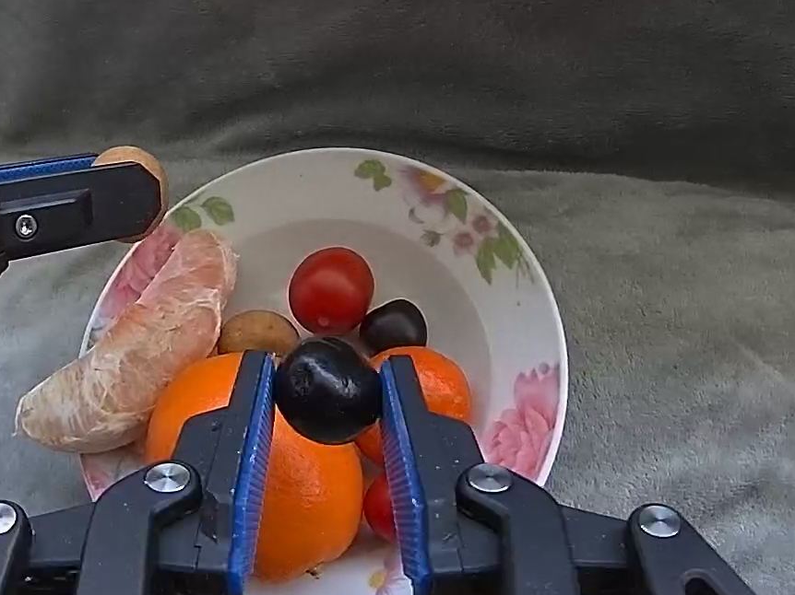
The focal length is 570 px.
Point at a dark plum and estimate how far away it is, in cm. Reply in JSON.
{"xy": [328, 389], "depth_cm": 11.2}
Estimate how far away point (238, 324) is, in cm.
19.8
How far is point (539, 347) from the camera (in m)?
0.168
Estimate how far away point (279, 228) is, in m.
0.230
